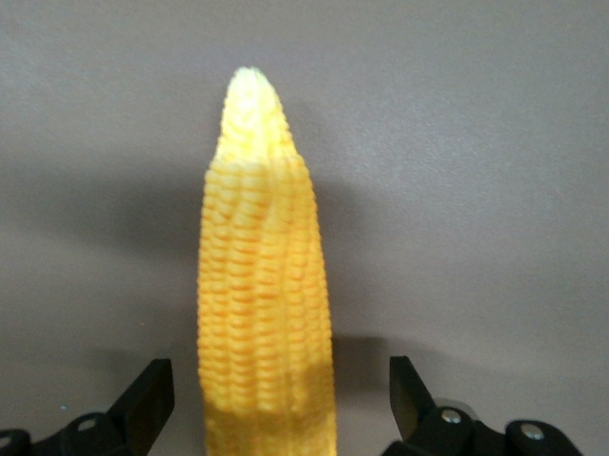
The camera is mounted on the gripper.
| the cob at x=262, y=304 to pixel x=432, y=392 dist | 9.2 centimeters. |
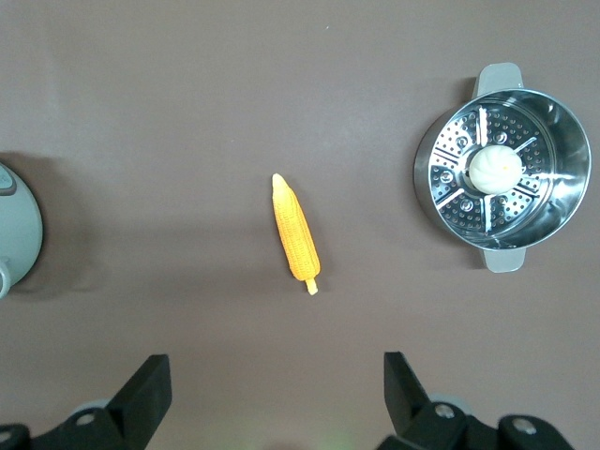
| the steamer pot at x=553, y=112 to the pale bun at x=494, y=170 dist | 11.4 centimeters. |
